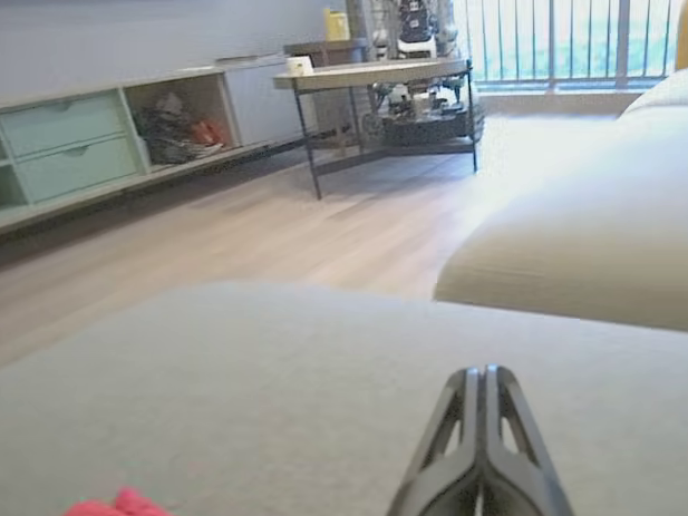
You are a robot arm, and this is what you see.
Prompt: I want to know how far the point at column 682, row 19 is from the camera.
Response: Depth: 93.0 inches.

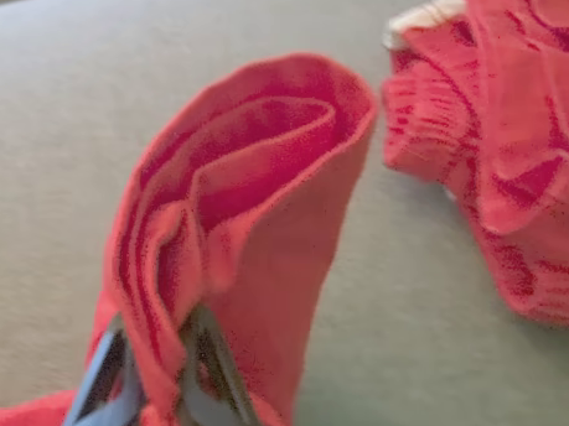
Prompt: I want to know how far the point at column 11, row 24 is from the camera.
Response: Depth: 13.9 inches.

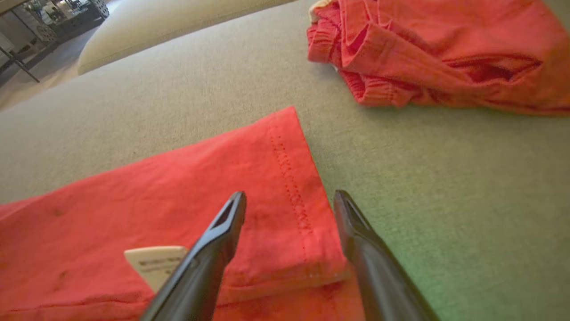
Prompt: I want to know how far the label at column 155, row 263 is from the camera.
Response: Depth: 3.4 inches.

